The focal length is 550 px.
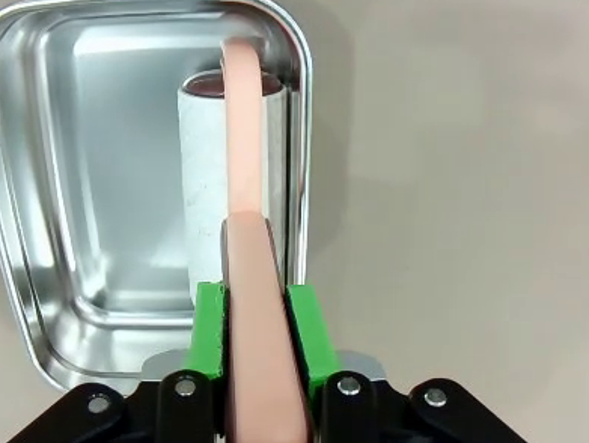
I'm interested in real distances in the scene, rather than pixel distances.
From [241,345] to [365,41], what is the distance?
16.3cm

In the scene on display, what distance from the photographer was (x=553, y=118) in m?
0.26

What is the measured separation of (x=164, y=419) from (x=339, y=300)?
0.21 m

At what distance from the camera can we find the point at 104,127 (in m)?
0.24

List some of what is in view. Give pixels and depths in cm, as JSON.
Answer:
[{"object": "pan", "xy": [57, 160], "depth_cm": 24.4}, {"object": "roll", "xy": [201, 169], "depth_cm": 19.6}]

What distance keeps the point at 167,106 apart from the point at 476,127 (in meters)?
0.15

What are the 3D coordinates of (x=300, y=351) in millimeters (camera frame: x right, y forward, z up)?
(2, 123, -30)

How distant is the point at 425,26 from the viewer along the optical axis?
23.5cm

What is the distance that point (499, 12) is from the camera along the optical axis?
0.23 meters

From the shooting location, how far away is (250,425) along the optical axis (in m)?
0.10

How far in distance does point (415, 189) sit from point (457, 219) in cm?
3.2

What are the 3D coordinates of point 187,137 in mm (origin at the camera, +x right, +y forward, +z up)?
(-39, 195, 30)

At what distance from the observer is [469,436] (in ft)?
0.31

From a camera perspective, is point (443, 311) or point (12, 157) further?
point (443, 311)

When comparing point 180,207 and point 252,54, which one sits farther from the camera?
point 180,207

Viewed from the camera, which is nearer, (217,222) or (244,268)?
(244,268)

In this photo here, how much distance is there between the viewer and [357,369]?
4.70 inches

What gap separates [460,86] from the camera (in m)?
0.25
